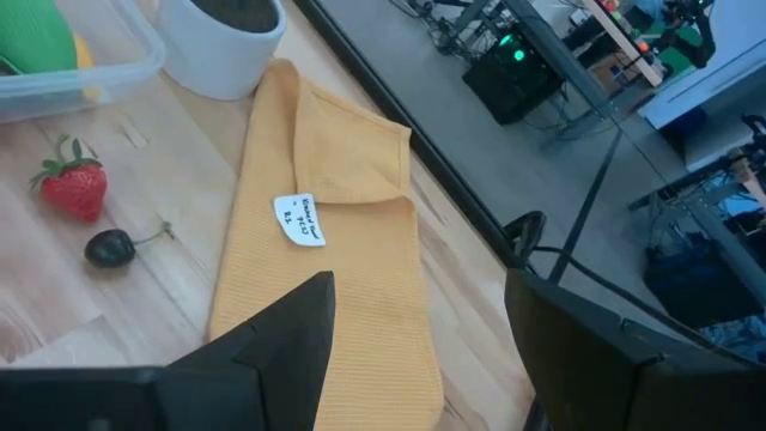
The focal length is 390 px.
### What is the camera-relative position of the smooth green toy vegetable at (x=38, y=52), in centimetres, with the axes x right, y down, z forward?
-21.7, -10.3, 24.2

